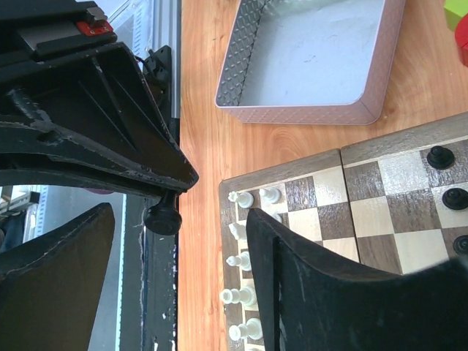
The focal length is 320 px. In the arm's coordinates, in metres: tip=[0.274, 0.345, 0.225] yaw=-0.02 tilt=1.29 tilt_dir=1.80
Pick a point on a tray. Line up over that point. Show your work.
Tray: pixel (305, 74)
Spot straight below the gripper: (329, 245)
Error right in the image ≈ 0.001 m
Error up in the image ≈ 0.190 m
Image right, in the arm's axes = (cos(yaw), sin(yaw)) = (cos(-0.02), sin(-0.02)) = (1.000, -0.020)
Image up, in the arm's axes = (-sin(yaw), cos(yaw)) = (0.020, 1.000)
Move = error right × image right + error up × image up = 0.001 × (1.000, -0.020) + 0.190 × (0.020, 1.000) = (0.005, 0.190) m
Goal = tip + move = (0.274, 0.345) + (0.005, 0.190) = (0.279, 0.535) m
Distance to move = √(0.005² + 0.190²) = 0.190 m
Lined up before the move (within 0.02 m)? 0.190 ≥ 0.02, so no
